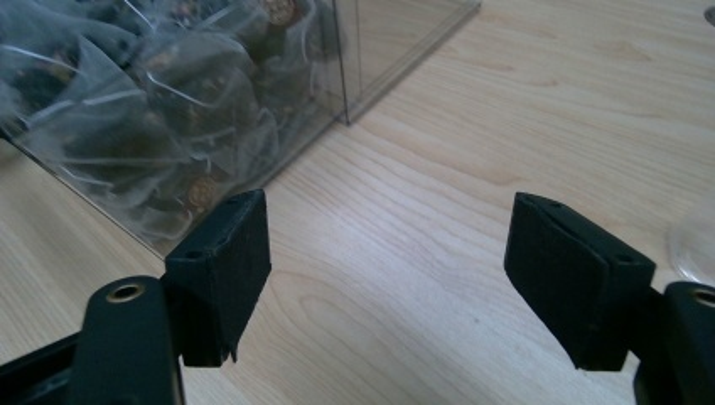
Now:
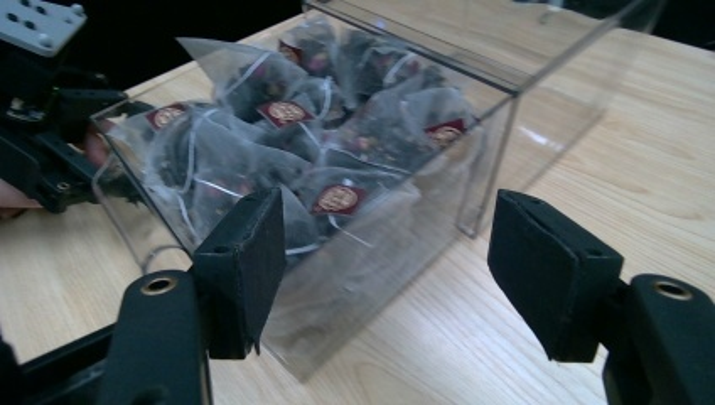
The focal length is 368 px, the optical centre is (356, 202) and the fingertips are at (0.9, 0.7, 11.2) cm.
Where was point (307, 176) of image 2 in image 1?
[134, 48]
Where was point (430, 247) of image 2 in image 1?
[301, 134]
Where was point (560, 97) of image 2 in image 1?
out of view
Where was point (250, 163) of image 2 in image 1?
[67, 37]
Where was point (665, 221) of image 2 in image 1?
[526, 91]
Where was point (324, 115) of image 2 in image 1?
out of view
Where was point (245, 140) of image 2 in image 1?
[57, 14]
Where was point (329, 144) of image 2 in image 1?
[158, 16]
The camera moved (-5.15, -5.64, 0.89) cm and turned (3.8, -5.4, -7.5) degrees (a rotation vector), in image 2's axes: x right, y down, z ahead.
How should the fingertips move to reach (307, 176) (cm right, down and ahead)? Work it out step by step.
Same point in image 1: (134, 48)
Lens distortion: small
Without the rotation = (134, 48) rotated by (-3.8, 5.4, 7.5) degrees = (202, 59)
Shift in y = 59 − 176 = -117 px
Pixels from centre = 59 − 202 = -143 px
Depth = (focal length × move down − pixels from centre × move ahead) ÷ shift = (368 × (-5.64) − (-143) × 0.89) ÷ (-117) = (-2075.52 − (-127.27)) ÷ (-117) = -1948.25 ÷ (-117) = 16.7 cm
Right of the camera = (x − centre x) × depth ÷ focal length = (307 − 356) × 16.7 ÷ 368 = -2.2 cm
Down from the camera = (y − centre y) × depth ÷ focal length = (176 − 202) × 16.7 ÷ 368 = -1.2 cm
From the fingertips = (right, down, depth) − fingertips = (-2.2, -1.2, 16.7) − (0.9, 0.7, 11.2) = (-3.1, -1.9, 5.5) cm
Between the fingers? no
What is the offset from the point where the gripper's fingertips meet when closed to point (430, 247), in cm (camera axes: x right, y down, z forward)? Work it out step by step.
Same point in image 1: (301, 134)
Lens distortion: small
Without the rotation = (301, 134) rotated by (-3.8, 5.4, 7.5) degrees = (344, 155)
Shift in y = 155 − 247 = -92 px
Pixels from centre = 155 − 202 = -47 px
Depth = (focal length × move down − pixels from centre × move ahead) ÷ shift = (368 × (-5.64) − (-47) × 0.89) ÷ (-92) = (-2075.52 − (-41.83)) ÷ (-92) = -2033.69 ÷ (-92) = 22.1 cm
Right of the camera = (x − centre x) × depth ÷ focal length = (430 − 356) × 22.1 ÷ 368 = 4.4 cm
Down from the camera = (y − centre y) × depth ÷ focal length = (247 − 202) × 22.1 ÷ 368 = 2.7 cm
From the fingertips = (right, down, depth) − fingertips = (4.4, 2.7, 22.1) − (0.9, 0.7, 11.2) = (3.5, 2.0, 10.9) cm
Between the fingers? no
